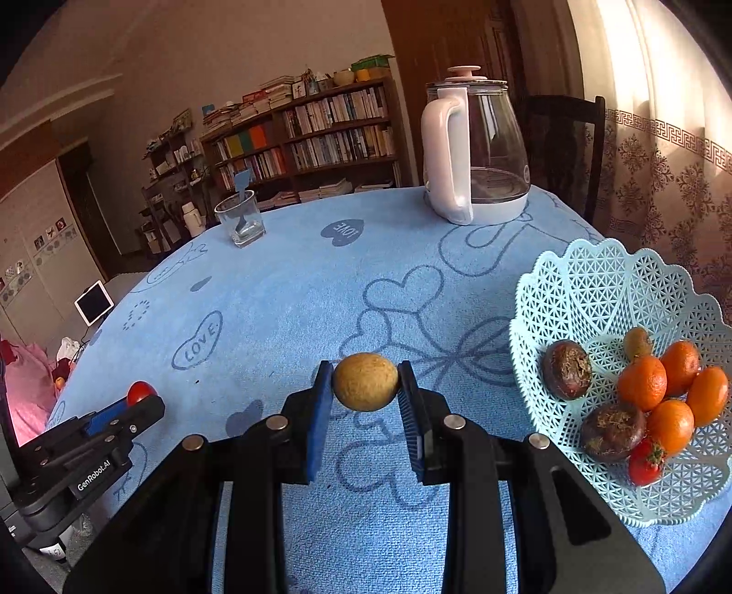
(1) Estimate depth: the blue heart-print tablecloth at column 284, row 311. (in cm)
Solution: 27.0 cm
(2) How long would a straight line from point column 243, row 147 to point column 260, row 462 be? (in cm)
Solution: 241.7 cm
